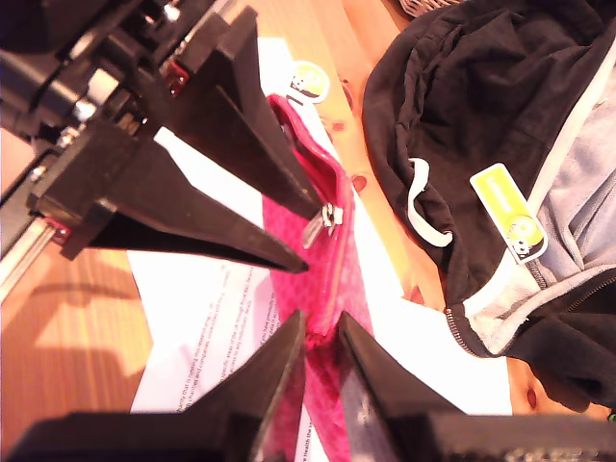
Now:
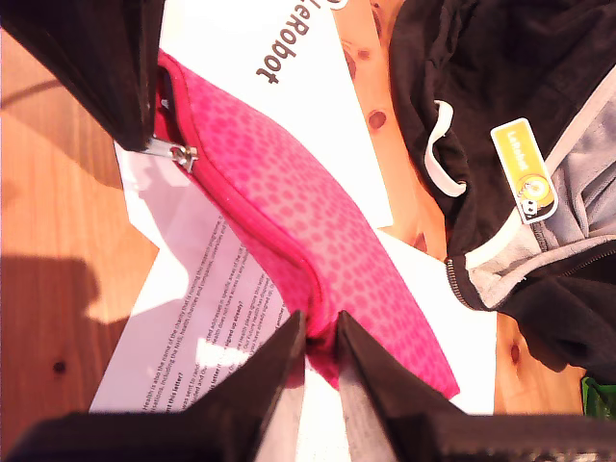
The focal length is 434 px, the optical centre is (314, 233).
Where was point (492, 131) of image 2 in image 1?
[471, 179]
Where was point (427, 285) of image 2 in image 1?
[429, 338]
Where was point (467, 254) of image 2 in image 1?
[465, 302]
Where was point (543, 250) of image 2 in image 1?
[542, 288]
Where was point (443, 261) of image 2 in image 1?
[442, 311]
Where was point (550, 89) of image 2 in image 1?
[519, 134]
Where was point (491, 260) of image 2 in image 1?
[491, 304]
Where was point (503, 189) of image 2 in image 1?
[492, 232]
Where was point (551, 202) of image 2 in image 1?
[541, 239]
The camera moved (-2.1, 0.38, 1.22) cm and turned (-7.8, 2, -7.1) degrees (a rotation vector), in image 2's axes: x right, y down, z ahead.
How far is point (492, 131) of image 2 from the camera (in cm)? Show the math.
Same point in image 1: (471, 179)
Lens distortion: small
Corrected for the turn = (471, 179) rotated by (7.8, -2, 7.1) degrees = (467, 138)
Disparity in x = 467 - 492 = -25 px
Pixels from centre = 467 - 314 = 153 px
Depth = (focal length × move right - pixels from centre × move ahead) / disparity = (434 × (-2.1) - 153 × 1.22) / (-25) = (-911.4 - 186.66) / (-25) = -1098.06 / (-25) = 43.9 cm
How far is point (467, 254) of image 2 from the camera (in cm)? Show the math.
Same point in image 1: (465, 302)
Lens distortion: small
Corrected for the turn = (465, 302) rotated by (7.8, -2, 7.1) degrees = (440, 259)
Disparity in x = 440 - 467 = -27 px
Pixels from centre = 440 - 314 = 126 px
Depth = (focal length × move right - pixels from centre × move ahead) / disparity = (434 × (-2.1) - 126 × 1.22) / (-27) = (-911.4 - 153.72) / (-27) = -1065.12 / (-27) = 39.4 cm
